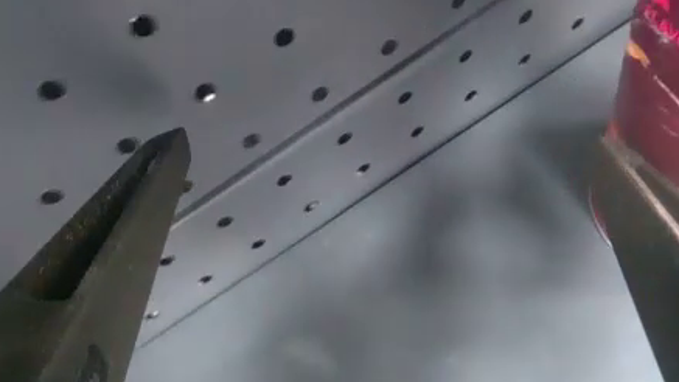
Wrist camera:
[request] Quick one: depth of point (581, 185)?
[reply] From the lens, point (581, 185) is about 19.1 cm away.
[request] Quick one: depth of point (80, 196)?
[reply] From the lens, point (80, 196) is about 14.2 cm away.
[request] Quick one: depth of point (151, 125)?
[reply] From the lens, point (151, 125) is about 13.6 cm away.
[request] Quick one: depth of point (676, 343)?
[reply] From the lens, point (676, 343) is about 8.9 cm away.
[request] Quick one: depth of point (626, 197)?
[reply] From the lens, point (626, 197) is about 10.3 cm away.
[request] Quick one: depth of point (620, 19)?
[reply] From the lens, point (620, 19) is about 21.0 cm away.
